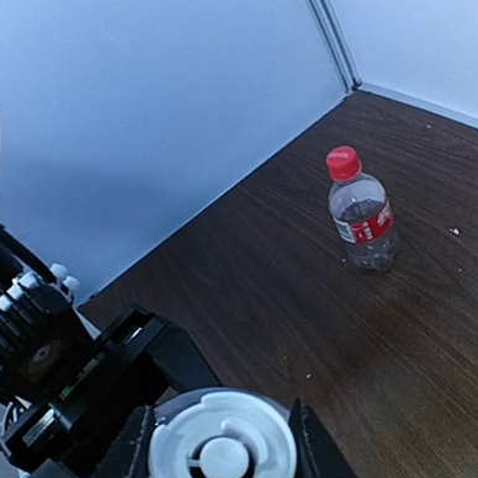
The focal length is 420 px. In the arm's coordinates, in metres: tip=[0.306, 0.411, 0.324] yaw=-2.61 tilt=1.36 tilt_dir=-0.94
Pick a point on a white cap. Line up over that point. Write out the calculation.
White cap: at (226, 449)
Where the gripper would land: (220, 429)
Error right in the picture: about 0.006 m
Error up in the picture: about -0.011 m
Picture right, in the arm's axes = (cos(yaw), sin(yaw)) = (cos(-2.61), sin(-2.61)) = (-0.862, -0.507)
Picture up, in the arm's axes = (-sin(yaw), cos(yaw)) = (0.507, -0.862)
Move = error right * picture right + error up * picture up = 0.006 * (-0.862, -0.507) + (-0.011) * (0.507, -0.862) = (-0.011, 0.006) m
Target = tip + move = (0.306, 0.411) + (-0.011, 0.006) = (0.295, 0.417) m
Length of the move = sqrt((-0.011)^2 + 0.006^2) = 0.013 m
Lined up to begin with (within 0.02 m)? 0.013 < 0.02, so yes
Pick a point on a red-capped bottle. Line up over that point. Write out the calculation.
Red-capped bottle: at (360, 208)
Where the gripper would land: (220, 429)
Error right in the picture: about 0.059 m
Error up in the picture: about 0.270 m
Picture right, in the arm's axes = (cos(yaw), sin(yaw)) = (cos(-2.61), sin(-2.61)) = (-0.862, -0.507)
Picture up, in the arm's axes = (-sin(yaw), cos(yaw)) = (0.507, -0.862)
Move = error right * picture right + error up * picture up = 0.059 * (-0.862, -0.507) + 0.270 * (0.507, -0.862) = (0.086, -0.263) m
Target = tip + move = (0.306, 0.411) + (0.086, -0.263) = (0.392, 0.148) m
Length of the move = sqrt(0.086^2 + (-0.263)^2) = 0.277 m
Lined up to begin with (within 0.02 m)? 0.277 >= 0.02, so no
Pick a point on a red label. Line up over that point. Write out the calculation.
Red label: at (371, 229)
Where the gripper would land: (220, 429)
Error right in the picture: about 0.063 m
Error up in the picture: about 0.265 m
Picture right, in the arm's axes = (cos(yaw), sin(yaw)) = (cos(-2.61), sin(-2.61)) = (-0.862, -0.507)
Picture up, in the arm's axes = (-sin(yaw), cos(yaw)) = (0.507, -0.862)
Move = error right * picture right + error up * picture up = 0.063 * (-0.862, -0.507) + 0.265 * (0.507, -0.862) = (0.080, -0.260) m
Target = tip + move = (0.306, 0.411) + (0.080, -0.260) = (0.386, 0.151) m
Length of the move = sqrt(0.080^2 + (-0.260)^2) = 0.272 m
Lined up to begin with (within 0.02 m)? 0.272 >= 0.02, so no
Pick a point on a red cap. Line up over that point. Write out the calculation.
Red cap: at (344, 162)
Where the gripper would land: (220, 429)
Error right in the picture: about 0.062 m
Error up in the picture: about 0.280 m
Picture right, in the arm's axes = (cos(yaw), sin(yaw)) = (cos(-2.61), sin(-2.61)) = (-0.862, -0.507)
Picture up, in the arm's axes = (-sin(yaw), cos(yaw)) = (0.507, -0.862)
Move = error right * picture right + error up * picture up = 0.062 * (-0.862, -0.507) + 0.280 * (0.507, -0.862) = (0.089, -0.273) m
Target = tip + move = (0.306, 0.411) + (0.089, -0.273) = (0.395, 0.138) m
Length of the move = sqrt(0.089^2 + (-0.273)^2) = 0.287 m
Lined up to begin with (within 0.02 m)? 0.287 >= 0.02, so no
